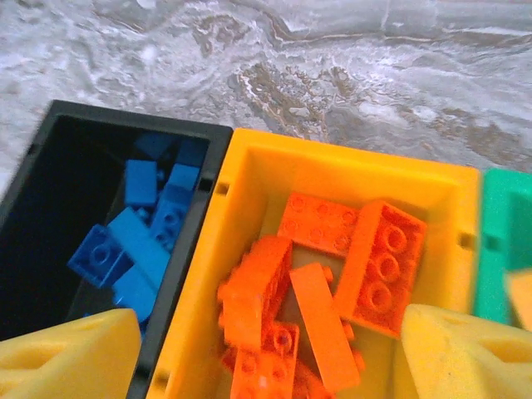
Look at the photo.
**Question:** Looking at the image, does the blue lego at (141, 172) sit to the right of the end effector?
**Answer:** No

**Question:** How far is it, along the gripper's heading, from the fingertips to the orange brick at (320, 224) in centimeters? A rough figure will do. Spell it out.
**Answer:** Eleven centimetres

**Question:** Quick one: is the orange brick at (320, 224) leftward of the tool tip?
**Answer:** No

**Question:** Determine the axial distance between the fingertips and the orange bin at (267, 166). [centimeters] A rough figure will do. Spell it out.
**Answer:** Ten centimetres

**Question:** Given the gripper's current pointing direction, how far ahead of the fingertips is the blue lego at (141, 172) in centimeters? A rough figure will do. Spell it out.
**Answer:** Fourteen centimetres

